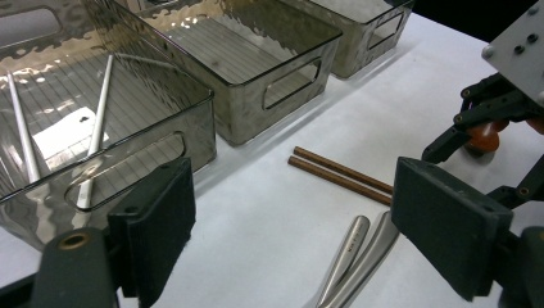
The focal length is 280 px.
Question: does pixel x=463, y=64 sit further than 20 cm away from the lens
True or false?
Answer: true

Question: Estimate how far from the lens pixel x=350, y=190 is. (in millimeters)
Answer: around 259 mm

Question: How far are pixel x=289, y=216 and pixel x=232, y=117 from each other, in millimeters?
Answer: around 99 mm

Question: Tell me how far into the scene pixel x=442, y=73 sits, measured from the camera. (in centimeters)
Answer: around 40.1 cm

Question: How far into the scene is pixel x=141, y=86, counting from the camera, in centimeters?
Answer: around 32.3 cm

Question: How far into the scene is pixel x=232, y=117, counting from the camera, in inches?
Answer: around 9.7 in

